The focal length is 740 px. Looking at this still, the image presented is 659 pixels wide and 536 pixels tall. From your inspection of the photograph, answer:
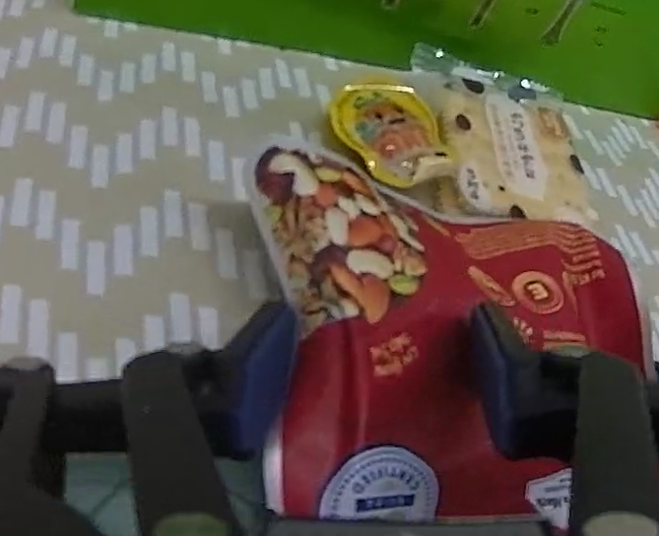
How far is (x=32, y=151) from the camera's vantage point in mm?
190

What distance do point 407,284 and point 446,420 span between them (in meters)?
0.03

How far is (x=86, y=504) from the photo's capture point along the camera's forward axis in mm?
137

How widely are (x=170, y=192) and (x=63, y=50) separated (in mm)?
67

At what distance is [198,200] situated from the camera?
0.20 meters

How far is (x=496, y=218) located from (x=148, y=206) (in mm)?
106

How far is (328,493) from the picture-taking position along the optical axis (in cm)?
13.2

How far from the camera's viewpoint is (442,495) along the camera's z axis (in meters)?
0.14

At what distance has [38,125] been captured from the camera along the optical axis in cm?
19.6

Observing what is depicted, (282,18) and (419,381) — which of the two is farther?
(282,18)

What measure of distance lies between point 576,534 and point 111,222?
0.15 meters

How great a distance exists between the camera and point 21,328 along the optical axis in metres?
0.16

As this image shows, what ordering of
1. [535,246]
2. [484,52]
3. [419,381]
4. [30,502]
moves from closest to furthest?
[30,502] → [419,381] → [535,246] → [484,52]

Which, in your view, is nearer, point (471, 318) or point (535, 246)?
point (471, 318)

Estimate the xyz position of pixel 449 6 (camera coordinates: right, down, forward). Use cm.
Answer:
(4.4, -9.6, 25.5)

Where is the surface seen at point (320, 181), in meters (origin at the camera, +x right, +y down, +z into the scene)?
(-0.002, -0.020, 0.171)

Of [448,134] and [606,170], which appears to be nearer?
[448,134]

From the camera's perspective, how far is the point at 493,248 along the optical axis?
7.23 inches

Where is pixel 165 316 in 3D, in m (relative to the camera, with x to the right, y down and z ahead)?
(-0.039, 0.012, 0.174)

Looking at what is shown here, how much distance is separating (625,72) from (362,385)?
23.1 cm

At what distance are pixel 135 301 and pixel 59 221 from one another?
0.03 metres

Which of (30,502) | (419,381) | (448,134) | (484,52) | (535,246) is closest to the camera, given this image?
(30,502)

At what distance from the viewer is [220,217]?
7.85 inches
